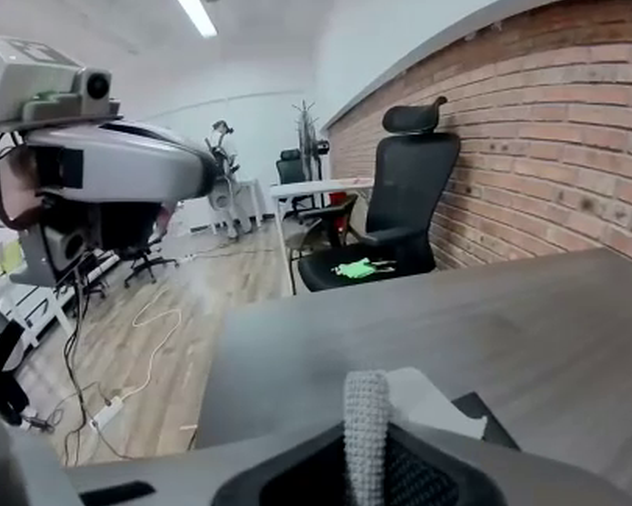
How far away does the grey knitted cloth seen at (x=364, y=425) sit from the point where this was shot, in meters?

Around 0.073 m

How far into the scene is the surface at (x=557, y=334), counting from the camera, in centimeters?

Around 14.3 cm

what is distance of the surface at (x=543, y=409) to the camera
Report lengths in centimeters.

Around 8.8 cm

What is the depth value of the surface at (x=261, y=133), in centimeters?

Around 400.6 cm

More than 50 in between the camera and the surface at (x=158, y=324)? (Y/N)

Y

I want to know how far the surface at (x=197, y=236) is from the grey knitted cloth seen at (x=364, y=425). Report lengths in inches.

Around 185.3 in

